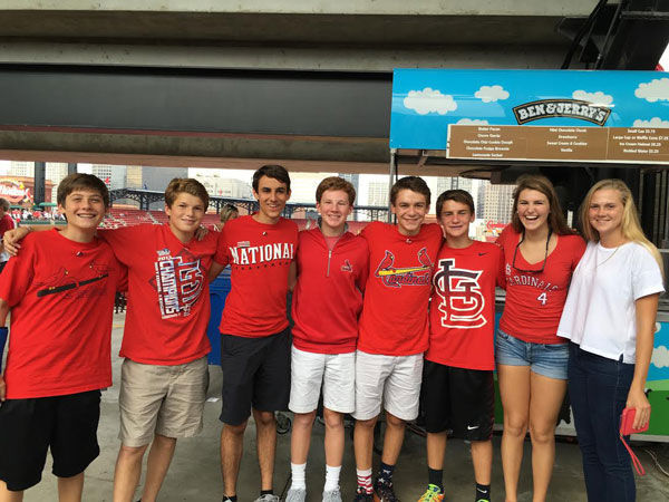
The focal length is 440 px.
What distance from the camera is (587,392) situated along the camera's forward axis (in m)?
2.09

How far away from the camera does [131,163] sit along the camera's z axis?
36.4 feet

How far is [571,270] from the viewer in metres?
2.25

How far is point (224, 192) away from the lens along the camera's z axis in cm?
5912

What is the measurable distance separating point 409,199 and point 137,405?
5.81ft

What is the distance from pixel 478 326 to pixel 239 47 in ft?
15.3

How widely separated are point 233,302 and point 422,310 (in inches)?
41.2

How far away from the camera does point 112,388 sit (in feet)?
14.2

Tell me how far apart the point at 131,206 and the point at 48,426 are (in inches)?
3048

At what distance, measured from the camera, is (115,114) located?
18.2 ft

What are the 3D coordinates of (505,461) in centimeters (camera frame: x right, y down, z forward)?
(96, 118, 245)

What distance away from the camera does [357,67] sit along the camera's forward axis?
17.5 feet

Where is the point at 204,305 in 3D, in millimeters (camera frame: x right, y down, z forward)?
(-704, 293, 2367)

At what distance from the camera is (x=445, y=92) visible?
11.0ft

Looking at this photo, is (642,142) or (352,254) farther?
(642,142)

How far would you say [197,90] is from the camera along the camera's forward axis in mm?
5500

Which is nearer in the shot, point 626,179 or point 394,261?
point 394,261

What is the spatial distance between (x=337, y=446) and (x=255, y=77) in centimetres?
454

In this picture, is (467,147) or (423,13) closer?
(467,147)

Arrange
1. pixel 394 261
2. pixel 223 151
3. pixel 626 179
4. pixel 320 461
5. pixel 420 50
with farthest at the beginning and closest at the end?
pixel 223 151 > pixel 420 50 > pixel 626 179 > pixel 320 461 > pixel 394 261

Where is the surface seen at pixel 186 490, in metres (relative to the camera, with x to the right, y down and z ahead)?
(-0.93, 1.51, 2.76)

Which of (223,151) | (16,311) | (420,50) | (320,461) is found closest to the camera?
(16,311)

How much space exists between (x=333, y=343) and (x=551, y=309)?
1147mm
